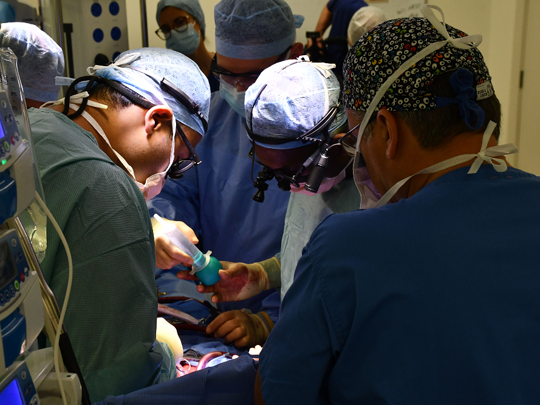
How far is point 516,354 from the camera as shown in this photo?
2.71 ft

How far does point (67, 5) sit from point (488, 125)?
2.92 m

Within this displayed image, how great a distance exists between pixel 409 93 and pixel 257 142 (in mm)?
822

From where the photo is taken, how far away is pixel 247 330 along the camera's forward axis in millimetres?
1904

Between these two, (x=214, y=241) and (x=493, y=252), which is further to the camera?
(x=214, y=241)

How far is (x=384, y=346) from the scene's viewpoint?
872 millimetres

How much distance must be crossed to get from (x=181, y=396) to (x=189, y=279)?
994 millimetres

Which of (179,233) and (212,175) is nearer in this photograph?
(179,233)

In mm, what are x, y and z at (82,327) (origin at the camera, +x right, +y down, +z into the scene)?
(-451, 301, 1169)

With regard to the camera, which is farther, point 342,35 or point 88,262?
point 342,35

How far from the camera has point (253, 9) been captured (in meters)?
2.41

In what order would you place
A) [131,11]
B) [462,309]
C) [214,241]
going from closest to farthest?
[462,309], [214,241], [131,11]

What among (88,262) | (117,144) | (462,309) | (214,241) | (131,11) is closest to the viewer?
(462,309)

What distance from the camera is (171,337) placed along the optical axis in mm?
1662

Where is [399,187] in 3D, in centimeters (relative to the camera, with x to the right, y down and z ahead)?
(29, -3, 109)

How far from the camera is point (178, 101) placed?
5.50 feet

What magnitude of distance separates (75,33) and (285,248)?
216cm

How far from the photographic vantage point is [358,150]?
1.24 m

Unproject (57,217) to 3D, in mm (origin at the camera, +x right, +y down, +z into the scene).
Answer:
(-498, 36, 1136)

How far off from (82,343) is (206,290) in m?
0.95

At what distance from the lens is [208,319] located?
6.77ft

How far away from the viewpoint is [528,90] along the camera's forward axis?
267cm

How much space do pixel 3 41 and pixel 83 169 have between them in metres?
1.73
